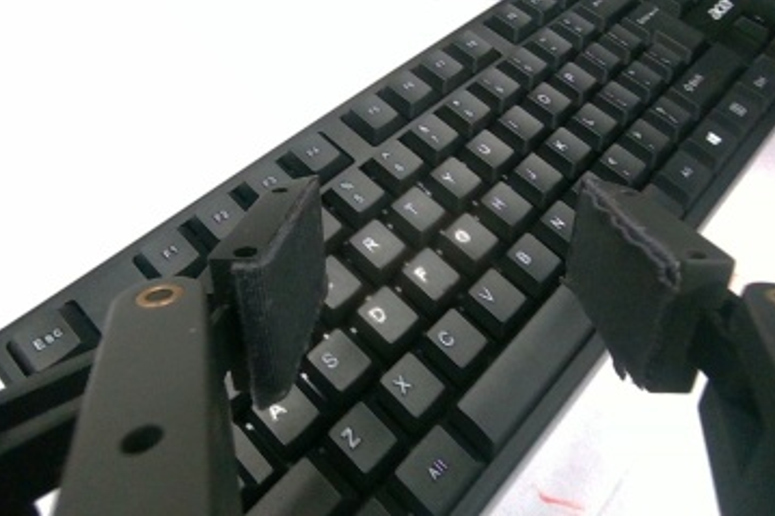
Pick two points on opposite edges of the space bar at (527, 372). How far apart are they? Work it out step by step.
True size ≈ 1.5 cm
Opposite edges: (503, 352), (544, 387)
Size in the image = √((544 − 503)² + (387 − 352)²) = 54 px
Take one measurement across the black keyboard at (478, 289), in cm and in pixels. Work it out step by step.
True size ≈ 12.8 cm
Opposite edges: (352, 99), (558, 409)
Size in the image = √((558 − 352)² + (409 − 99)²) = 372 px
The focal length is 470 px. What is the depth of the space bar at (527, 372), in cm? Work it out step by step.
Depth = focal length × true size / size in the image = 470 × 1.5 / 54 = 13.1 cm
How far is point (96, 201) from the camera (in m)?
0.170
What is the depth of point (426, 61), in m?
0.188
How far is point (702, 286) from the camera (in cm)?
7.6
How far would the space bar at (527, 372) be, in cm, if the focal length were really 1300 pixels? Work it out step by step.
Depth = focal length × true size / size in the image = 1300 × 1.5 / 54 = 36.1 cm
